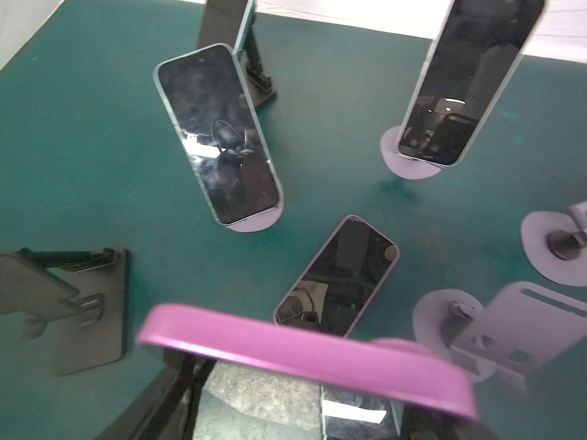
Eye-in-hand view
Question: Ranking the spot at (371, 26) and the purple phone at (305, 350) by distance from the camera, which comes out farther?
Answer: spot at (371, 26)

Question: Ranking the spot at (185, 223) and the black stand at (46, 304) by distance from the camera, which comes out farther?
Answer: spot at (185, 223)

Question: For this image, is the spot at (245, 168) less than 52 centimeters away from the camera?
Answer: Yes

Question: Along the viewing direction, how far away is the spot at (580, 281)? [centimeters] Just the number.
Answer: 26.9

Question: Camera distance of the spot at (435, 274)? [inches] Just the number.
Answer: 11.0

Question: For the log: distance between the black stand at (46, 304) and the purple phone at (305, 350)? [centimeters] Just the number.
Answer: 28.3

